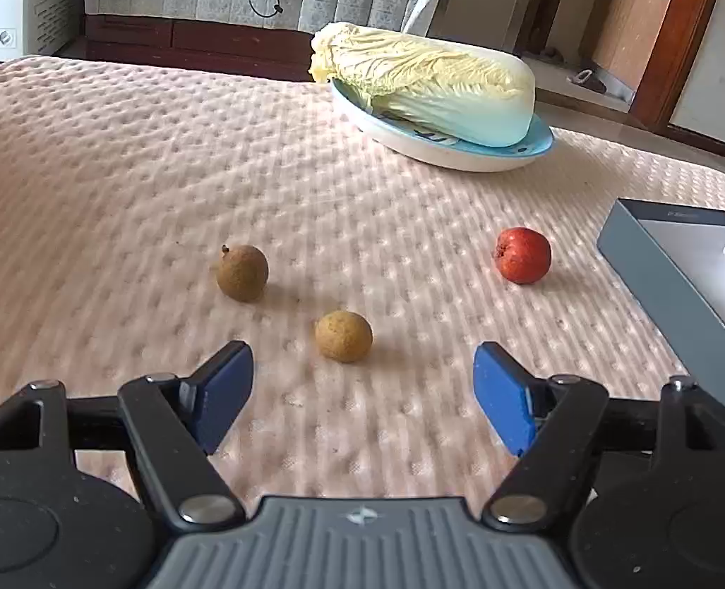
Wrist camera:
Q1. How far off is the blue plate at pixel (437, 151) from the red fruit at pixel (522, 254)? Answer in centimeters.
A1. 11.9 centimetres.

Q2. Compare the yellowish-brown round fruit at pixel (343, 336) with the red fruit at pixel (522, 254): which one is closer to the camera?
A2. The yellowish-brown round fruit.

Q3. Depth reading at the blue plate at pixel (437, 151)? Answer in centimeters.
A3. 37.3 centimetres.

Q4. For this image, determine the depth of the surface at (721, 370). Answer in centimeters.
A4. 24.9 centimetres.

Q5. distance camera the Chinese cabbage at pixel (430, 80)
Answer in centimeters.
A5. 39.7 centimetres.

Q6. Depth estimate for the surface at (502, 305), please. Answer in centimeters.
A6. 29.1 centimetres.

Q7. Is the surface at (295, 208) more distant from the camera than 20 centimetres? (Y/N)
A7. Y.

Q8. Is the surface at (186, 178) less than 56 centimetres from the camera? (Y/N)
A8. Y.

